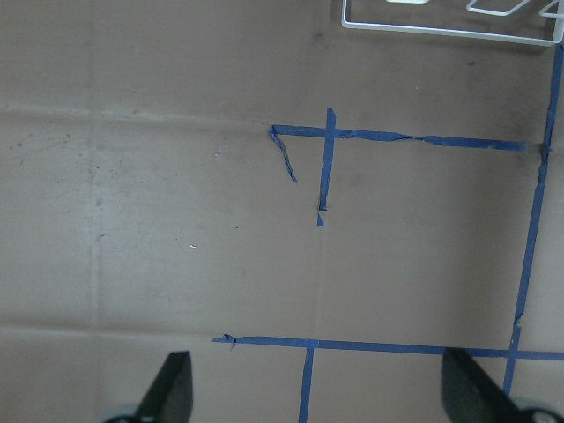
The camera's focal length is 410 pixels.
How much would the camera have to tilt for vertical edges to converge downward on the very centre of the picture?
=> 9°
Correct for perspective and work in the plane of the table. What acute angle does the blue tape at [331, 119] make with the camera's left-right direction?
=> 85°
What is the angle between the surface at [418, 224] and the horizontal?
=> 0°
